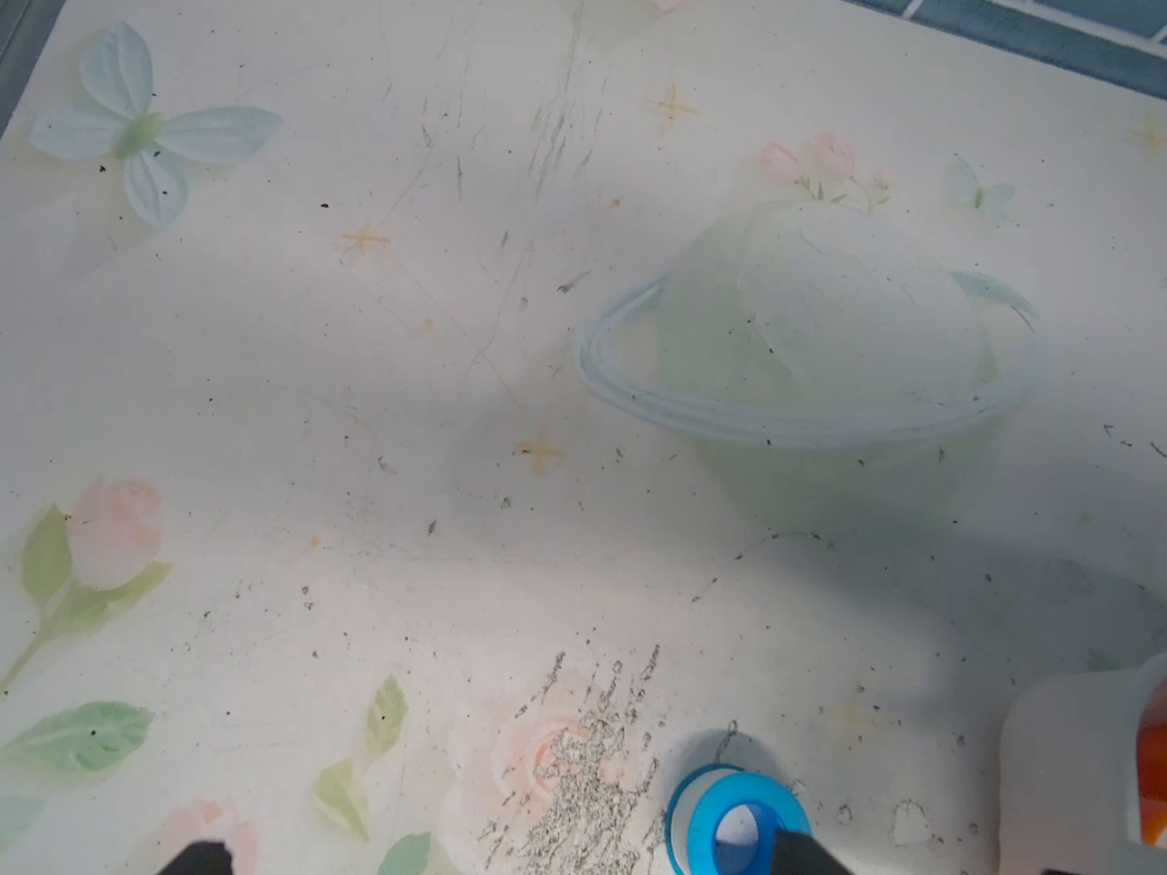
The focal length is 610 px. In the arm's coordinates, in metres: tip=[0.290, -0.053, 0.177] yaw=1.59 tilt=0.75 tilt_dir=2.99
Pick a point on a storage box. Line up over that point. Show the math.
Storage box: pixel (1055, 767)
Spot straight below the gripper: (435, 741)
Error right in the image ≈ 0.258 m
Error up in the image ≈ -0.011 m
Image right, in the arm's axes = (cos(yaw), sin(yaw)) = (cos(1.59), sin(1.59)) = (-0.019, 1.000)
Image up, in the arm's axes = (-sin(yaw), cos(yaw)) = (-1.000, -0.019)
Move = error right · image right + error up · image up = 0.258 · (-0.019, 1.000) + (-0.011) · (-1.000, -0.019) = (0.006, 0.258) m
Goal = tip + move = (0.290, -0.053) + (0.006, 0.258) = (0.296, 0.205) m
Length of the move = √(0.006² + 0.258²) = 0.258 m
Lined up before moving (within 0.02 m)? 0.258 ≥ 0.02, so no
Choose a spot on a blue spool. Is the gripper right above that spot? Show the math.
Blue spool: pixel (696, 845)
Spot straight below the gripper: (435, 741)
Error right in the image ≈ 0.104 m
Error up in the image ≈ -0.037 m
Image right, in the arm's axes = (cos(yaw), sin(yaw)) = (cos(1.59), sin(1.59)) = (-0.019, 1.000)
Image up, in the arm's axes = (-sin(yaw), cos(yaw)) = (-1.000, -0.019)
Move = error right · image right + error up · image up = 0.104 · (-0.019, 1.000) + (-0.037) · (-1.000, -0.019) = (0.035, 0.105) m
Goal = tip + move = (0.290, -0.053) + (0.035, 0.105) = (0.325, 0.052) m
Length of the move = √(0.035² + 0.105²) = 0.111 m
Lined up (within 0.02 m)? 0.111 ≥ 0.02, so no
